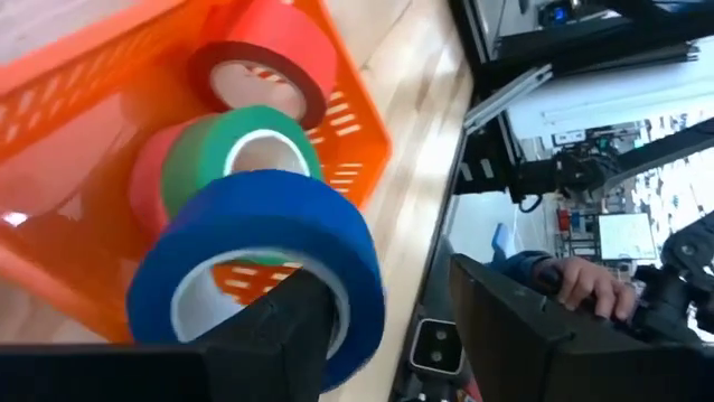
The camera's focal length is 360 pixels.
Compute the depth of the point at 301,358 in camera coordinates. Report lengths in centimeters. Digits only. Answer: 7.0
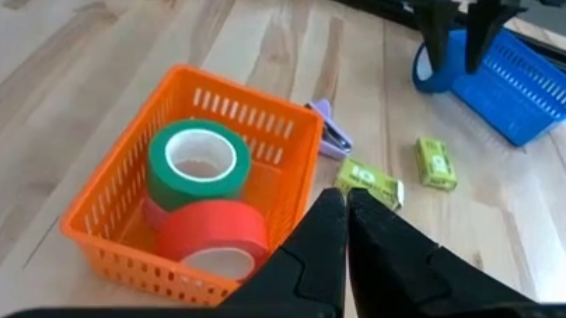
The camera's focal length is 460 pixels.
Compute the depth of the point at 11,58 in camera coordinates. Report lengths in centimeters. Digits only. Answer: 36.2
